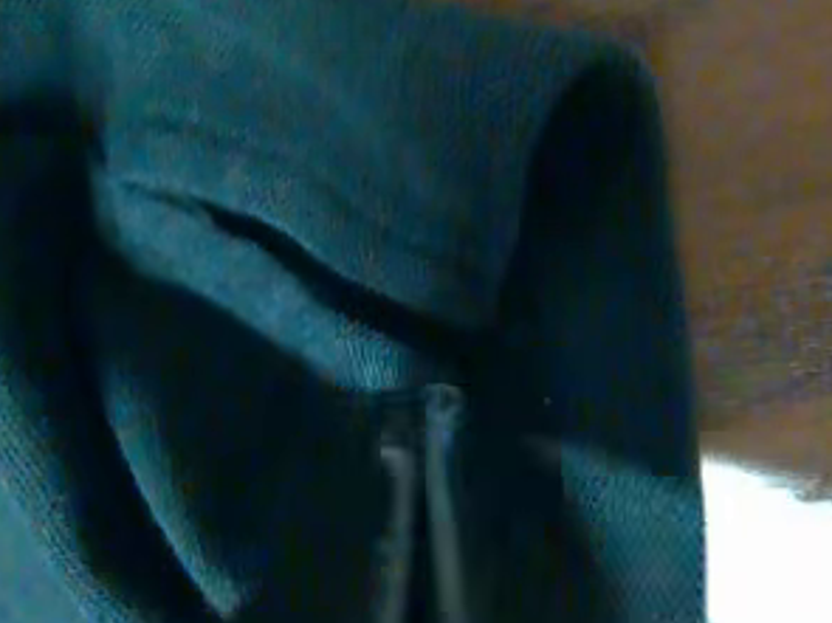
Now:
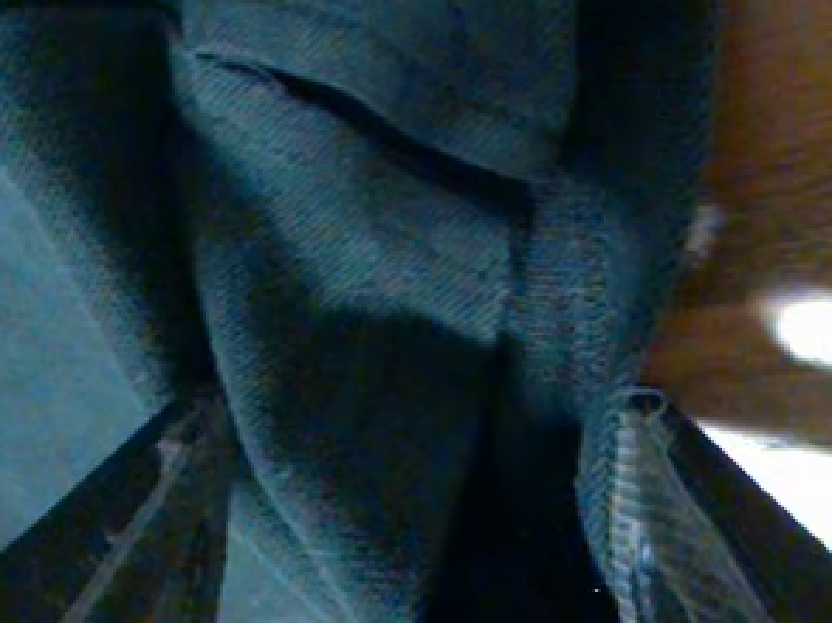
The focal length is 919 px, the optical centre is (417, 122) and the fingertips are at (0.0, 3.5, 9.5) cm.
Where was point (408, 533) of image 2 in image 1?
out of view
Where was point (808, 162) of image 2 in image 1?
[727, 305]
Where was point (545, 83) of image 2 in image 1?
[487, 232]
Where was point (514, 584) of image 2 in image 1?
out of view
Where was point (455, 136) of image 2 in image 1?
[390, 278]
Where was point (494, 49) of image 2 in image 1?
[436, 196]
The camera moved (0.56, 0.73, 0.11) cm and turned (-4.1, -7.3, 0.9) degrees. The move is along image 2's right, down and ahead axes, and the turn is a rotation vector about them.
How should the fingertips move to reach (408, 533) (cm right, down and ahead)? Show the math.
In image 1: out of view, so can't triangulate
Depth by eye: about 9.8 cm
Right of the camera = (x - centre x) * depth / focal length = (408 - 417) * 9.8 / 919 = -0.1 cm
Down from the camera = (y - centre y) * depth / focal length = (533 - 122) * 9.8 / 919 = 4.4 cm
From the fingertips = (right, down, depth) - fingertips = (-0.1, 4.4, 9.8) - (0.0, 3.5, 9.5) = (-0.1, 0.9, 0.3) cm
Between the fingers? yes
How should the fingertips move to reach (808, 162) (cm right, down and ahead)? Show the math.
In image 1: (727, 305)
Lens distortion: small
Corrected for the turn = (727, 305) rotated by (4.1, 7.3, -0.9) degrees = (862, 239)
Disparity in y = 239 - 162 = 77 px
Pixels from centre = 239 - 122 = 117 px
Depth = (focal length * move down - pixels from centre * move ahead) / disparity = (919 * 0.73 - 117 * 0.11) / 77 = (670.87 - 12.87) / 77 = 658 / 77 = 8.5 cm
Right of the camera = (x - centre x) * depth / focal length = (808 - 417) * 8.5 / 919 = 3.6 cm
Down from the camera = (y - centre y) * depth / focal length = (162 - 122) * 8.5 / 919 = 0.4 cm
From the fingertips = (right, down, depth) - fingertips = (3.6, 0.4, 8.5) - (0.0, 3.5, 9.5) = (3.6, -3.1, -1.0) cm
Between the fingers? no
